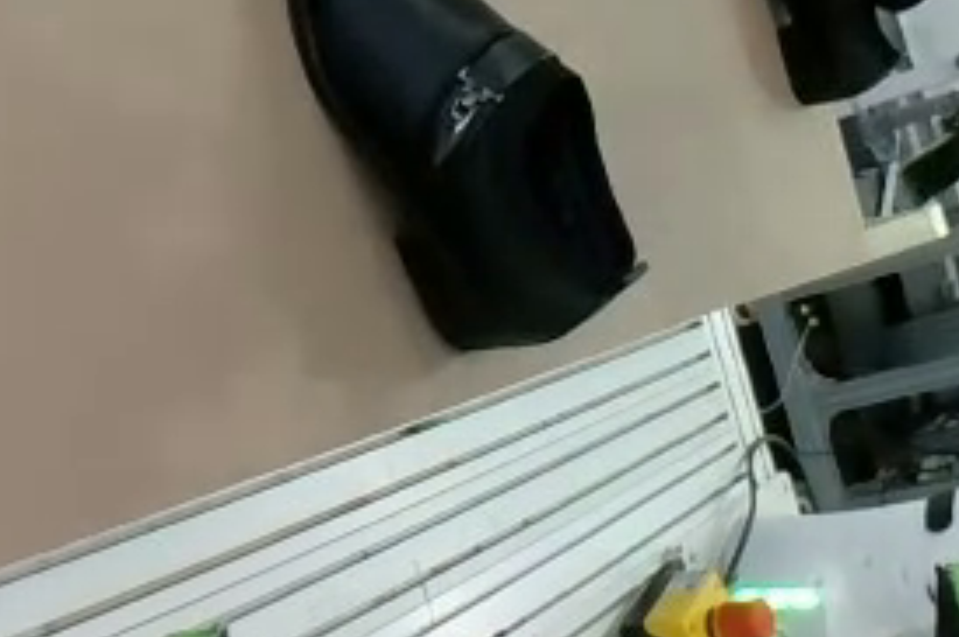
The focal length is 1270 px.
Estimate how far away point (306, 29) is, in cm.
59.0
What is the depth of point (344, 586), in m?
0.720
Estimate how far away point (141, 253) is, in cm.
48.2
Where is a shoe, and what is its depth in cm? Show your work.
Position in the image: (470, 124)
Edge pixels: (345, 136), (535, 38)
Size in pixels = √((535 − 345)² + (136 − 38)²) = 214 px
True size ≈ 10.4 cm
Depth = focal length × true size / size in pixels = 1270 × 10.4 / 214 = 61.7 cm
